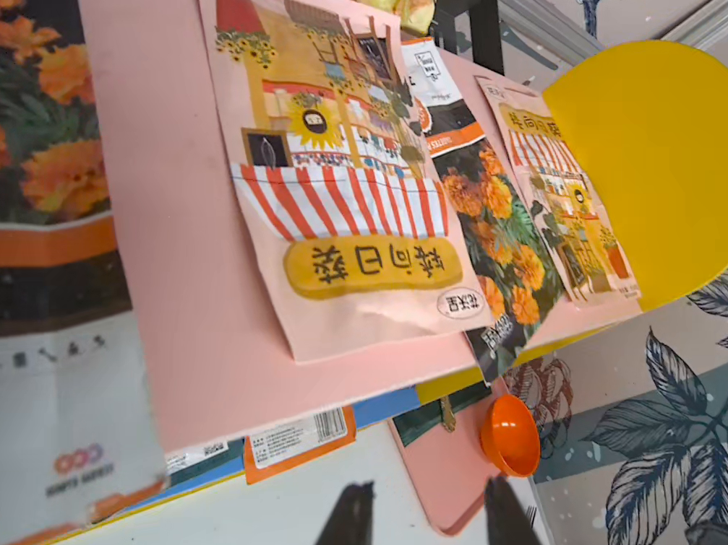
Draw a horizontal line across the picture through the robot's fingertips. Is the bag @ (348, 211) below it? No.
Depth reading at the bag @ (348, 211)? I'd estimate 19.8 centimeters.
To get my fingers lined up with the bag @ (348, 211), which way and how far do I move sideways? Maybe 3.3 centimeters left.
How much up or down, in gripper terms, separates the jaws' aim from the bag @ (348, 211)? Move 0.3 centimeters up.
